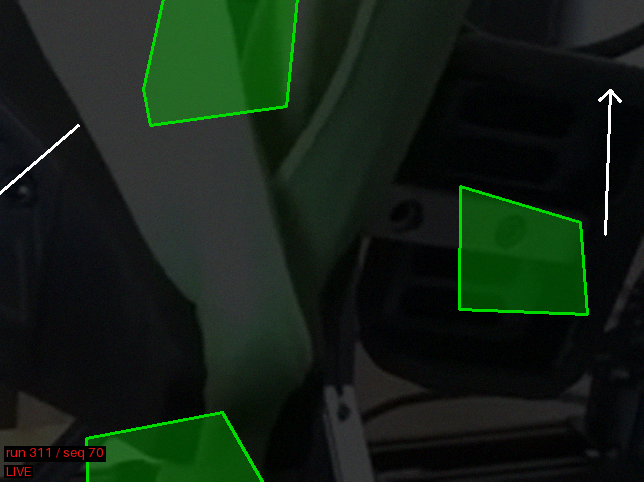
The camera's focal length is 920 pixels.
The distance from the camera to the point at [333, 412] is 62.4 cm.
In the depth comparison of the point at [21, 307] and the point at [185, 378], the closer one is the point at [185, 378].
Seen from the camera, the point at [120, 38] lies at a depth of 7.9 cm.
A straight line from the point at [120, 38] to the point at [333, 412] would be 56.1 cm long.
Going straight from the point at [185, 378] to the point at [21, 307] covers 4.5 cm.
